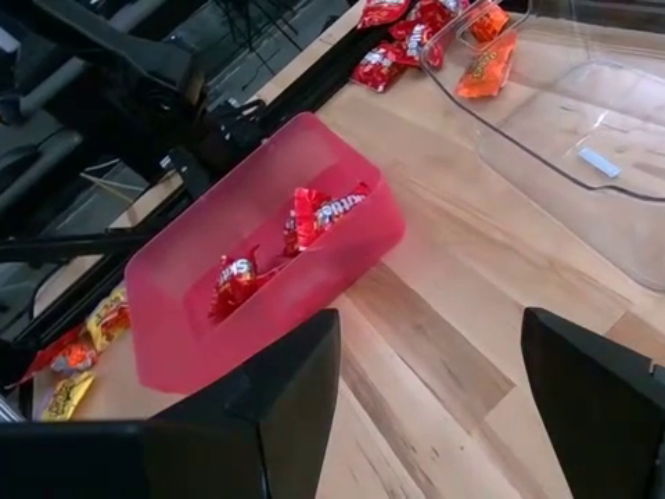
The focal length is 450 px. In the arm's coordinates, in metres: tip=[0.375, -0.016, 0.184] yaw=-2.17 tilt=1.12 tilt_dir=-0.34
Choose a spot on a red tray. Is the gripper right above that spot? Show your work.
Red tray: at (187, 351)
Spot straight below the gripper: (585, 487)
Offset right in the image: about -0.258 m
Offset up in the image: about 0.106 m
Image right, in the arm's axes = (cos(yaw), sin(yaw)) = (cos(-2.17), sin(-2.17)) = (-0.564, -0.826)
Image up, in the arm's axes = (-sin(yaw), cos(yaw)) = (0.826, -0.564)
Move = offset right * image right + offset up * image up = -0.258 * (-0.564, -0.826) + 0.106 * (0.826, -0.564) = (0.233, 0.153) m
Goal = tip + move = (0.375, -0.016) + (0.233, 0.153) = (0.608, 0.137) m
Distance to move = sqrt(0.233^2 + 0.153^2) = 0.279 m
Lined up (within 0.02 m)? 0.279 >= 0.02, so no
